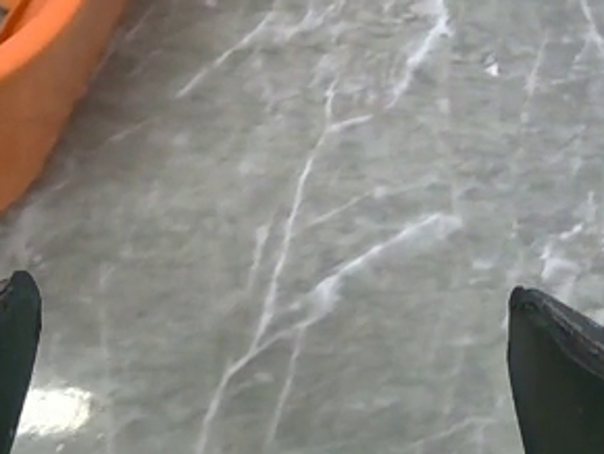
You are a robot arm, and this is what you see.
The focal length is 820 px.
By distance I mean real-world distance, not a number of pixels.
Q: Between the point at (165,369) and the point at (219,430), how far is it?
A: About 0.038 m.
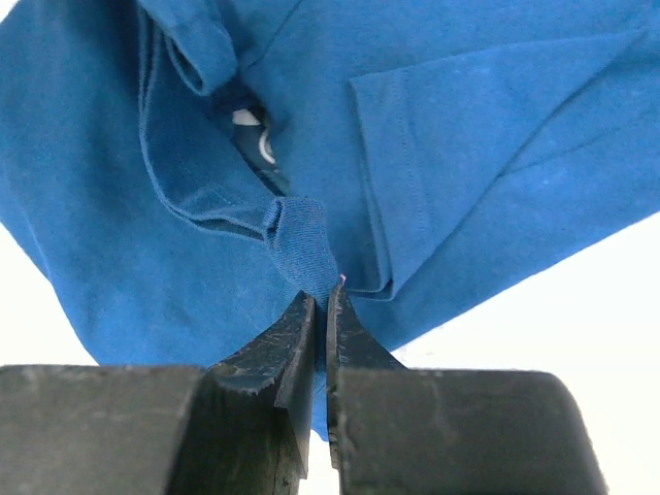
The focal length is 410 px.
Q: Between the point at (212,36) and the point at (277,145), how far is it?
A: About 0.065 m.
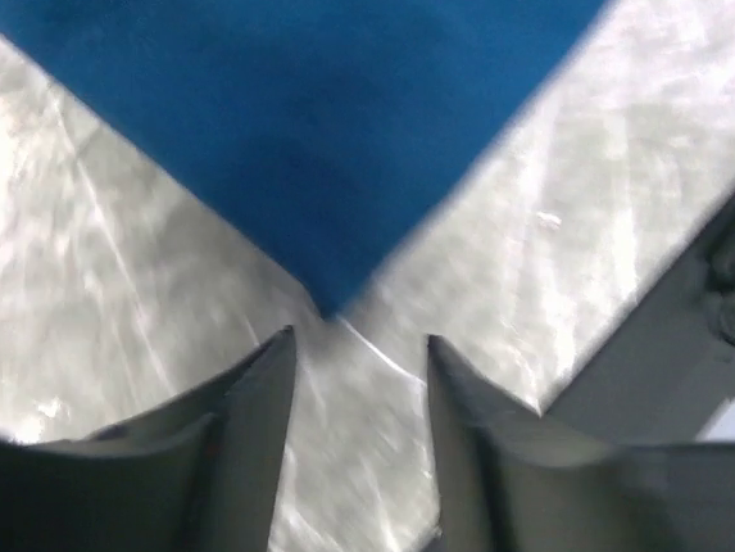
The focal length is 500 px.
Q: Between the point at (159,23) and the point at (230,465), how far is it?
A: About 0.114 m.
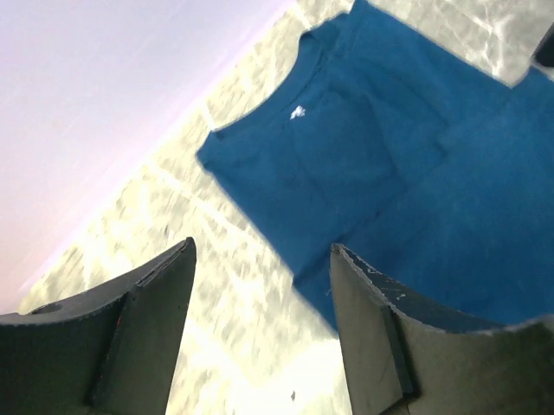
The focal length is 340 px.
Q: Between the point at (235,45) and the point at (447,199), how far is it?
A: About 0.272 m.
